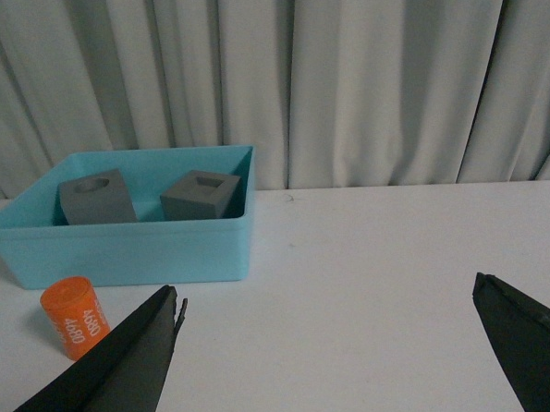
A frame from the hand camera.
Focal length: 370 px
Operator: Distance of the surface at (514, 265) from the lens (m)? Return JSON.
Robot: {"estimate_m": 0.502}
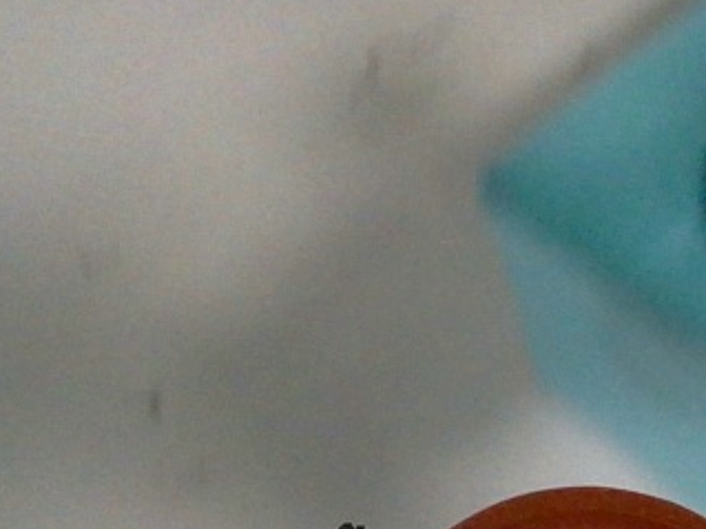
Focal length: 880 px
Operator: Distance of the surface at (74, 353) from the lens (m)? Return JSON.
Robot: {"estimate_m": 0.360}
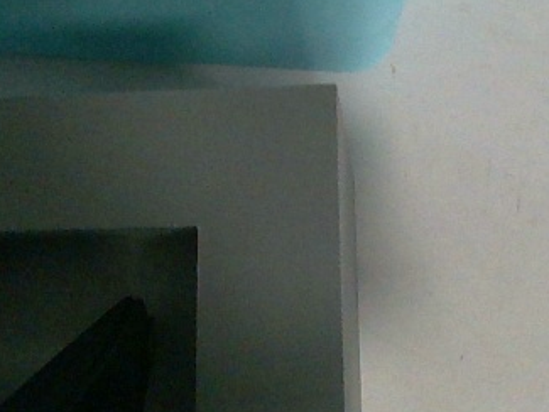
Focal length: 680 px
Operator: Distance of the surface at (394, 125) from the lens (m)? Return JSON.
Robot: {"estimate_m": 0.180}
